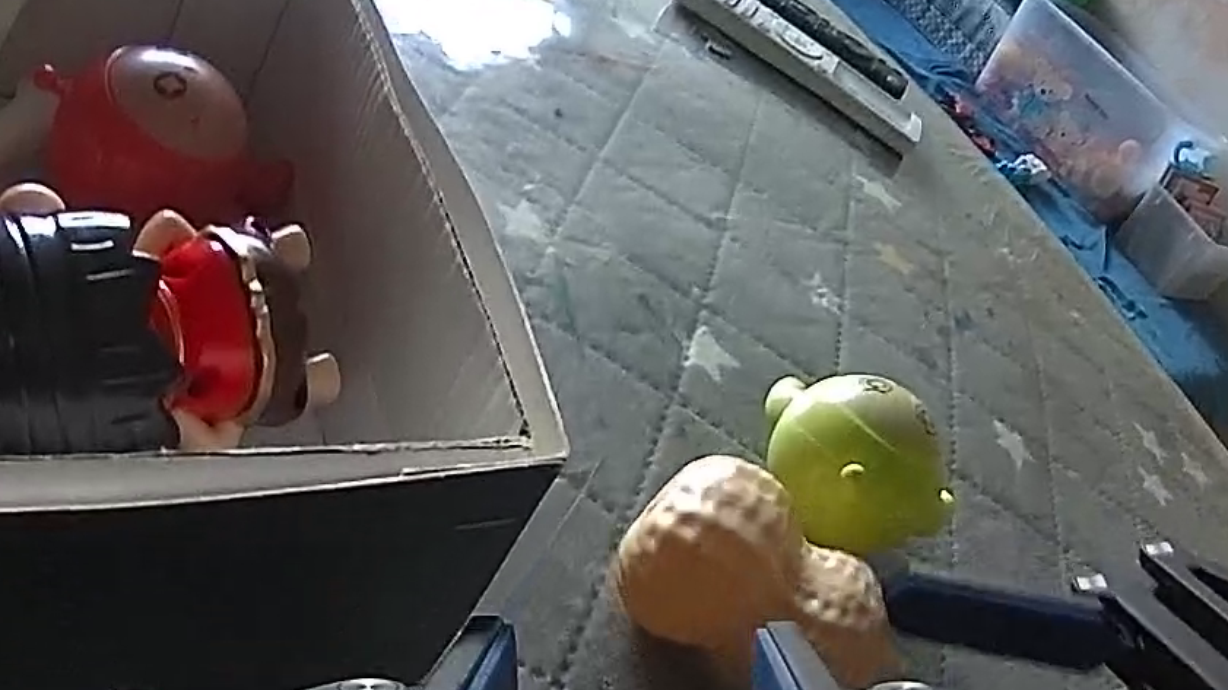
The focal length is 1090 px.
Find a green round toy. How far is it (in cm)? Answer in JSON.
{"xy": [859, 460], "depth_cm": 28.3}
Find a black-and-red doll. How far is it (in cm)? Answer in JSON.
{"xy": [78, 328], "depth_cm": 16.5}
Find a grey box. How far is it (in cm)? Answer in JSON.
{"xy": [399, 117], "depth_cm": 23.0}
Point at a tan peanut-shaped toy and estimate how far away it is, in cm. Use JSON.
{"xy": [749, 562], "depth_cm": 23.6}
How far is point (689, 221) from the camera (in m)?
0.414
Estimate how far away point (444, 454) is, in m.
0.165
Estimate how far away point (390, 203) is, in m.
0.230
